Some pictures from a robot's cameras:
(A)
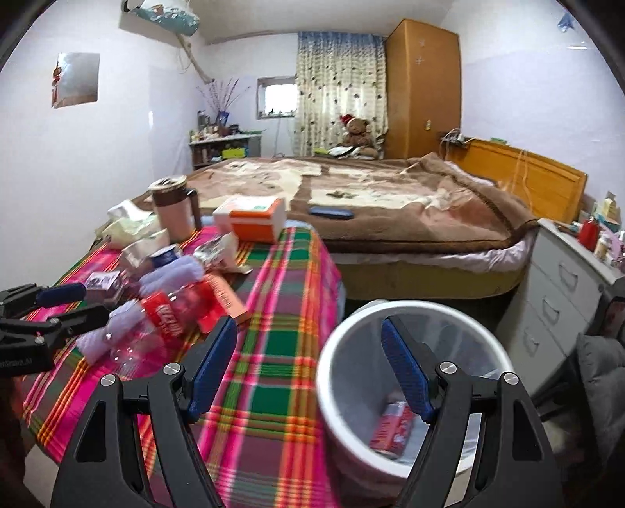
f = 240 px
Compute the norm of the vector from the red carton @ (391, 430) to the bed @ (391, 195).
966 mm
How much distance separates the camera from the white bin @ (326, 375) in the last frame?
219 mm
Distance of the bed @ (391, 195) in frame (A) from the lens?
1020 mm
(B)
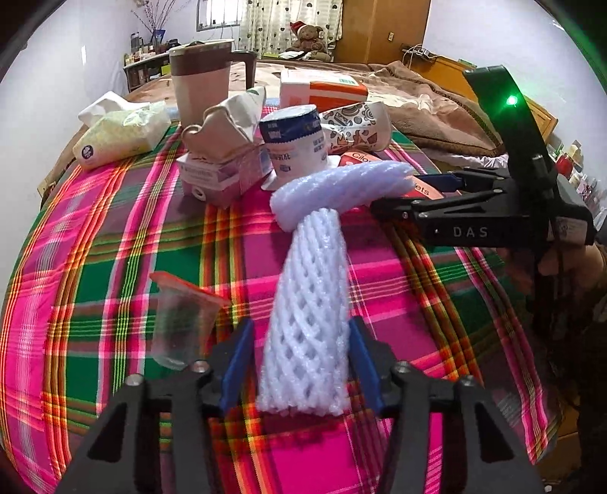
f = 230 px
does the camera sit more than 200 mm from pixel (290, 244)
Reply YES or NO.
NO
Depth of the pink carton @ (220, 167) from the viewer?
146 mm
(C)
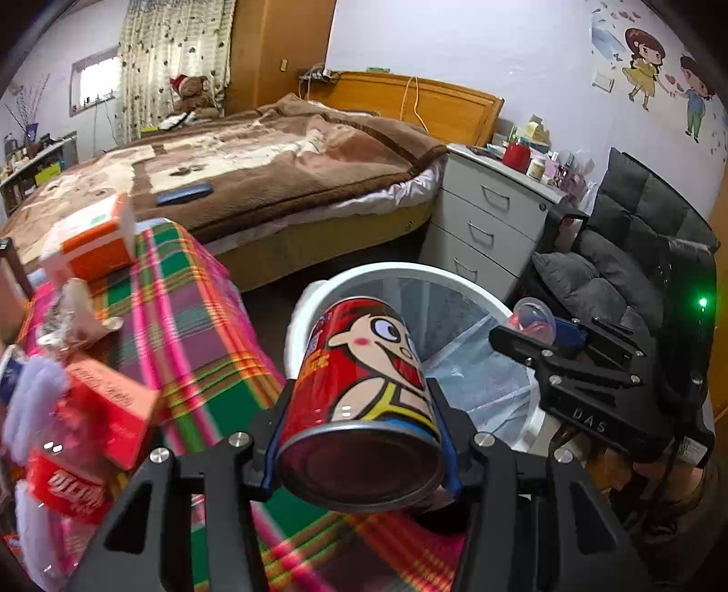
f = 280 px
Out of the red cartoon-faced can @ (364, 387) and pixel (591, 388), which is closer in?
the red cartoon-faced can @ (364, 387)
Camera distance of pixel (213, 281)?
270 mm
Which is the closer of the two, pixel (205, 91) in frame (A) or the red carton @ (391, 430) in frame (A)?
the red carton @ (391, 430) in frame (A)
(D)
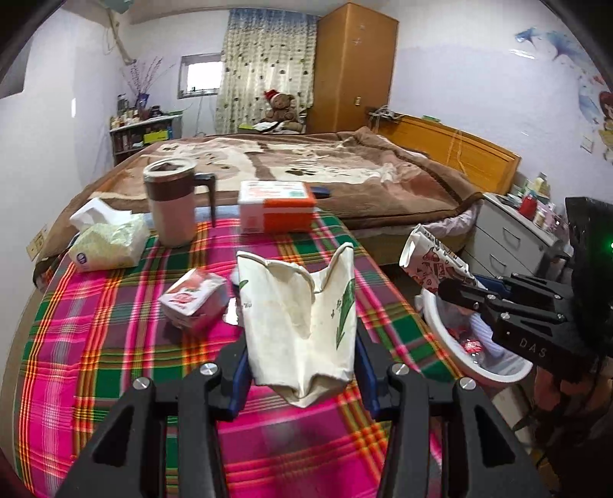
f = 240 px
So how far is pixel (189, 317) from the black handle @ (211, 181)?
210 mm
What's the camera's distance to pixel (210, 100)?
1962 mm
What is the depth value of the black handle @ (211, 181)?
320 mm
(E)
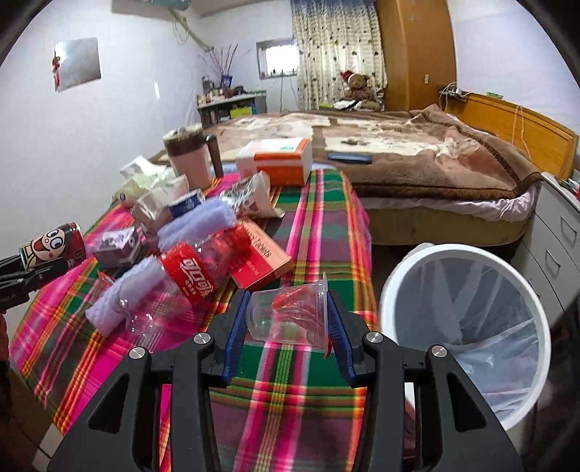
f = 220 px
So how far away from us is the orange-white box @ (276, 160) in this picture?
369 mm
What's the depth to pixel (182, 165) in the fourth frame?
302 mm
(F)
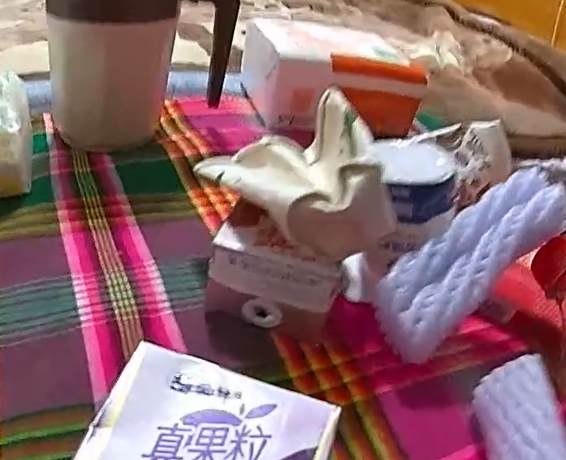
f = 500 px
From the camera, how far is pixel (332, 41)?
380 mm
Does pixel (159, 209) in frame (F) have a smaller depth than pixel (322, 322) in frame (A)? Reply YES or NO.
YES
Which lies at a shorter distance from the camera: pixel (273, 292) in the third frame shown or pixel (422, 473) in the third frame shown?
pixel (422, 473) in the third frame shown
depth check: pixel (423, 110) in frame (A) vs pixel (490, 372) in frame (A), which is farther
pixel (423, 110) in frame (A)
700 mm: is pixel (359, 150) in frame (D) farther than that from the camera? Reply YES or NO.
YES
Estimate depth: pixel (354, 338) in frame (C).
100 mm
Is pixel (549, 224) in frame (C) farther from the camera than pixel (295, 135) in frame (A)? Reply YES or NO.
NO
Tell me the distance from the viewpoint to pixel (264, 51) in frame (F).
371 mm
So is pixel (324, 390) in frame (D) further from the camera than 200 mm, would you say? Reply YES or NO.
NO
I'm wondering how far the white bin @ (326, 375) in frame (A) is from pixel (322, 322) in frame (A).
118 mm
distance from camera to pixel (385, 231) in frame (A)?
659 mm
